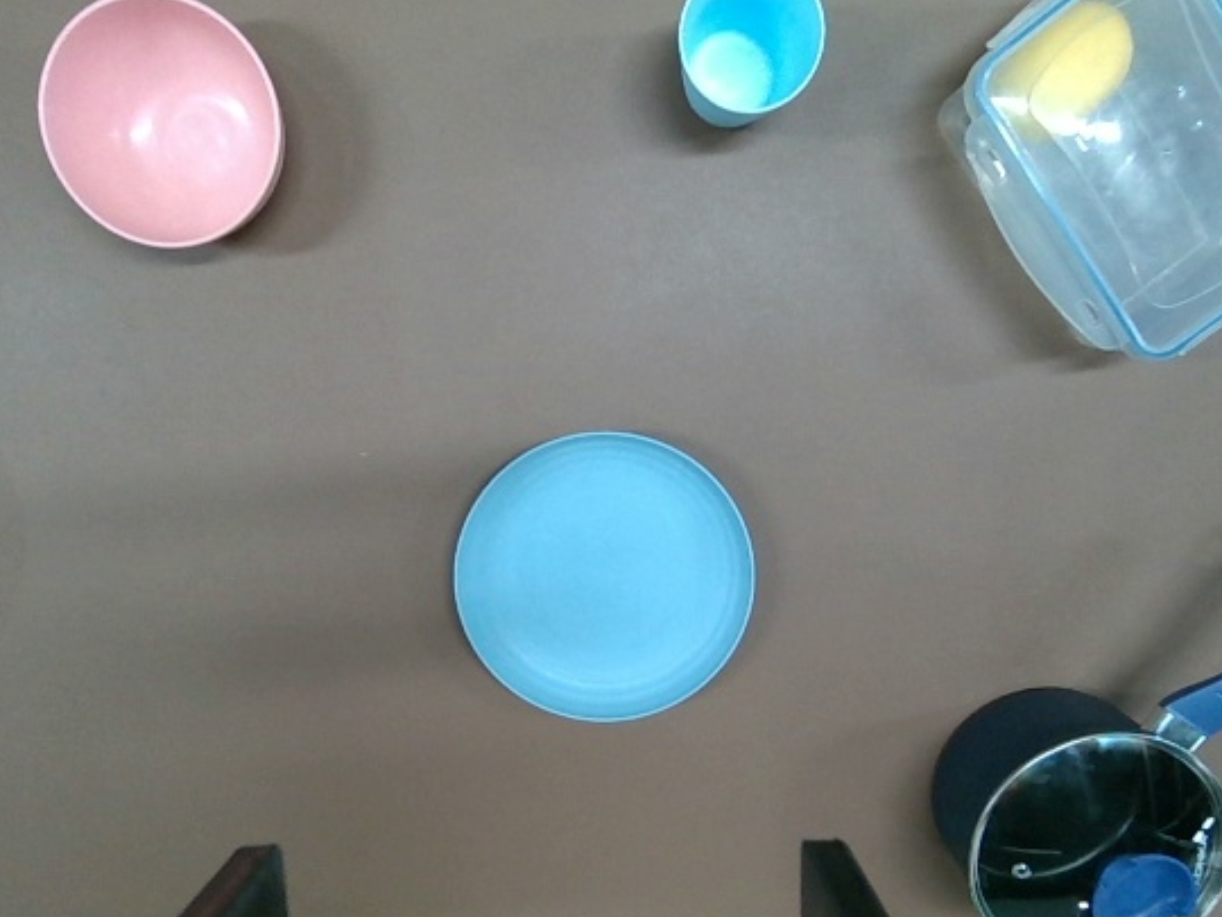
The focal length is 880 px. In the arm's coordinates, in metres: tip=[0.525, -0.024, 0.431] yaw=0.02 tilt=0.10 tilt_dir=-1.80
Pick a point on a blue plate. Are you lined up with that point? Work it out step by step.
Blue plate: pixel (605, 573)
Going straight down, the gripper lands at: (598, 487)
Error right in the picture ≈ 0.004 m
Error up in the picture ≈ -0.060 m
Picture right, in the arm's axes = (cos(yaw), sin(yaw)) = (cos(0.02), sin(0.02)) = (1.000, 0.020)
Picture up, in the arm's axes = (-sin(yaw), cos(yaw)) = (-0.020, 1.000)
Move = error right · picture right + error up · picture up = 0.004 · (1.000, 0.020) + (-0.060) · (-0.020, 1.000) = (0.005, -0.060) m
New position = tip + move = (0.525, -0.024) + (0.005, -0.060) = (0.530, -0.084) m
Distance to move = √(0.005² + (-0.060)²) = 0.060 m
Lined up (within 0.02 m)? 0.060 ≥ 0.02, so no
